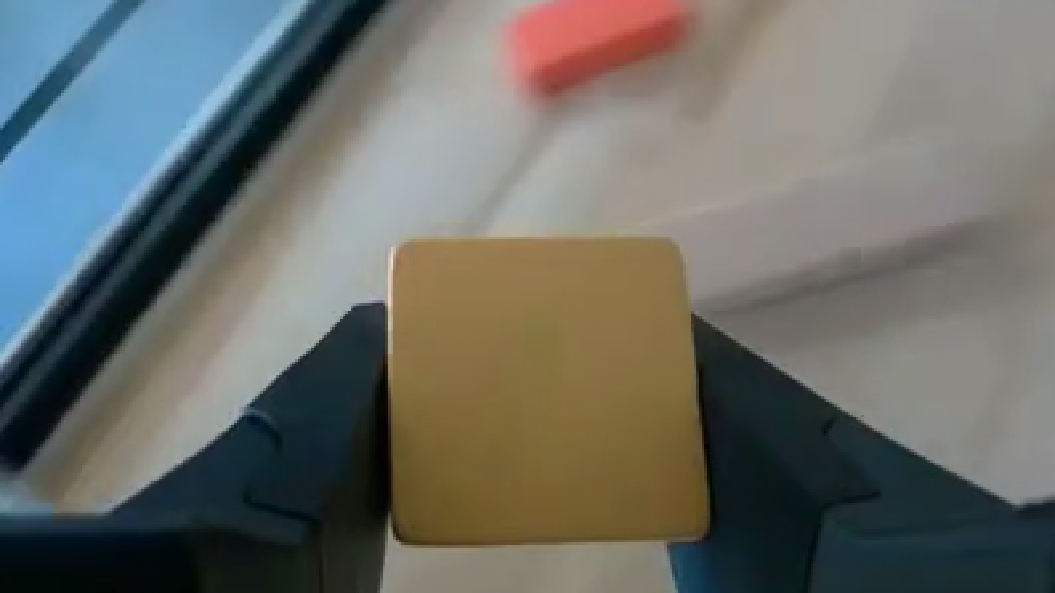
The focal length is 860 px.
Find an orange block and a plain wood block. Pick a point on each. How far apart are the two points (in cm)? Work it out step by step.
Orange block: at (609, 22), depth ≈ 30.3 cm
Plain wood block: at (546, 408), depth ≈ 8.2 cm
Difference across the image ≈ 9.6 cm
Depth difference = 30.3 - 8.2 = 22.1 cm
Total distance = √(difference across the image² + depth difference²) = √(9.6² + 22.1²) = 24.1 cm
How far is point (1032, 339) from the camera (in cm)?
22.8
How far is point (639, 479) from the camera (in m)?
0.081
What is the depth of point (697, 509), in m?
0.080
